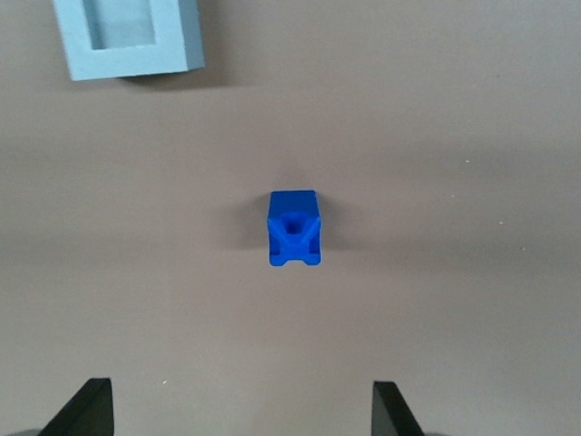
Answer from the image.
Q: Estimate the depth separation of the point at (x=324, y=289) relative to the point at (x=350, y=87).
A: 75 millimeters
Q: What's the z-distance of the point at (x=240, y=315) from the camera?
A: 502 millimeters
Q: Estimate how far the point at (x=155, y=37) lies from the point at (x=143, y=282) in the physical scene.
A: 267 millimeters
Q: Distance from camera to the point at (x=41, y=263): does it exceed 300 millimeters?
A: yes
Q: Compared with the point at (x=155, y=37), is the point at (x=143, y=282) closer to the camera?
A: no
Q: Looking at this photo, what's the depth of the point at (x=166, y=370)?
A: 528 millimeters
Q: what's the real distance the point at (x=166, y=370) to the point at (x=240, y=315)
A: 123 millimeters
